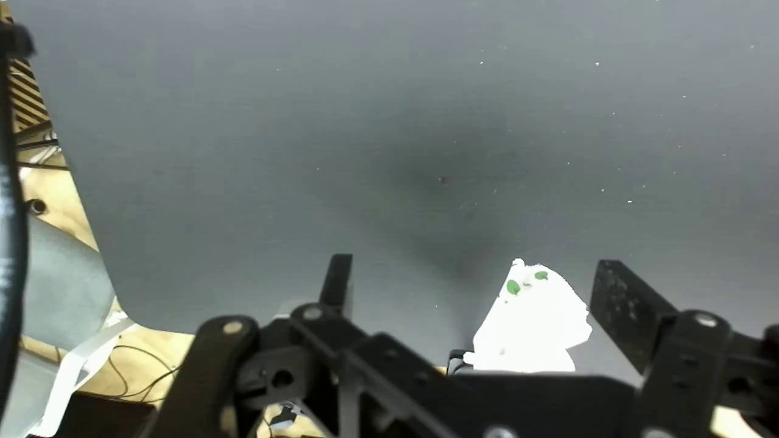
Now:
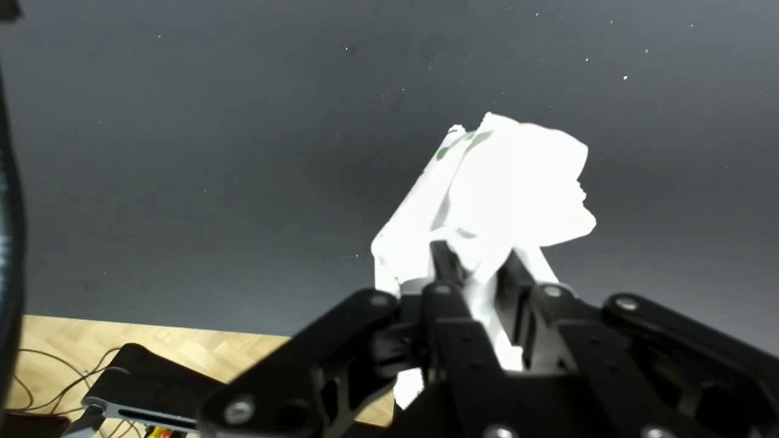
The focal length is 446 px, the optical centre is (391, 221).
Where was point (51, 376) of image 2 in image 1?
[144, 369]
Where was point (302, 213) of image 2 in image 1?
[400, 276]
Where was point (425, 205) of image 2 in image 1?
[505, 323]
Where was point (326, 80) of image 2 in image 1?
[424, 196]
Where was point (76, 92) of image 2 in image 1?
[259, 198]
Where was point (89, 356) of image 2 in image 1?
[177, 355]
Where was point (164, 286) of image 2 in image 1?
hidden
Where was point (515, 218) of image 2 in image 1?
[548, 337]
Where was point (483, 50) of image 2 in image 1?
[532, 182]
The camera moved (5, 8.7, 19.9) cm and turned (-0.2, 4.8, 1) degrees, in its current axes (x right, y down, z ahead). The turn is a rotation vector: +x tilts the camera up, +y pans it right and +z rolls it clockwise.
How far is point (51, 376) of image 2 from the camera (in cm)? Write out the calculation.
Same point in image 1: (144, 369)
Lens distortion: small
Corrected for the turn = (144, 369) rotated by (0.2, -4.8, -1) degrees = (96, 380)
Shift in x = 96 - 51 = 45 px
Pixels from centre = 96 - 391 = -295 px
Depth = (focal length * move right - pixels from centre * move ahead) / shift = (446 * 5 - (-295) * 19.9) / 45 = (2230 - (-5870.5)) / 45 = 8100.5 / 45 = 180.0 cm
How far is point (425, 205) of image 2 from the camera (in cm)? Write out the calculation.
Same point in image 1: (505, 323)
Lens distortion: small
Corrected for the turn = (505, 323) rotated by (0.2, -4.8, -1) degrees = (468, 318)
Shift in y = 318 - 205 = 113 px
Pixels from centre = 318 - 221 = 97 px
Depth = (focal length * move down - pixels from centre * move ahead) / shift = (446 * 8.7 - 97 * 19.9) / 113 = (3880.2 - 1930.3) / 113 = 1949.9 / 113 = 17.3 cm
